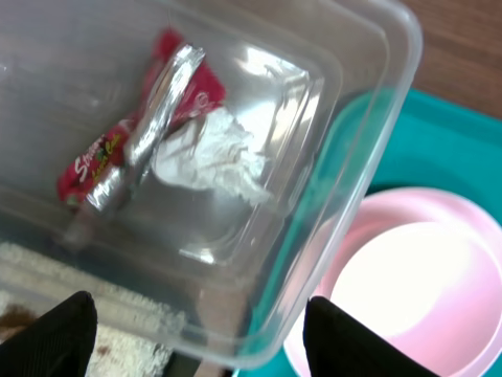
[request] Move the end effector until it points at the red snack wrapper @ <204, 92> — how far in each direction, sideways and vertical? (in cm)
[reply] Go 0.2 cm right and 3.4 cm up.
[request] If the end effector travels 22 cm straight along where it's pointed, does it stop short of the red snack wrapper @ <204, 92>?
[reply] no
